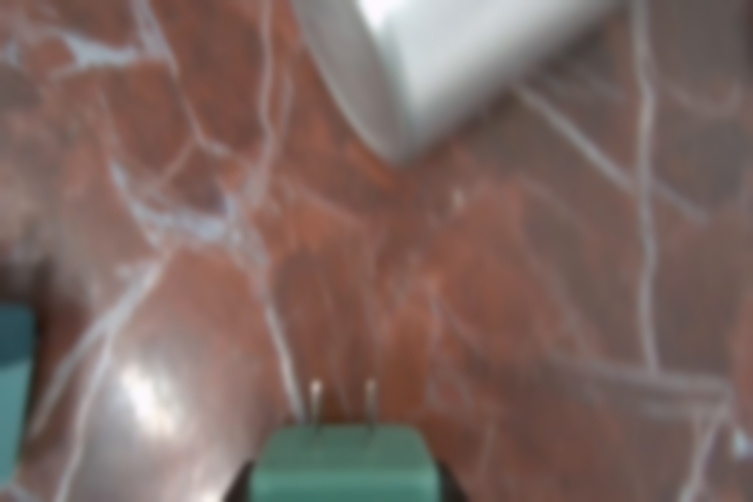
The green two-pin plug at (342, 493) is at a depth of 76 mm.
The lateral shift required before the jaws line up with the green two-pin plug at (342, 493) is 1 mm left.
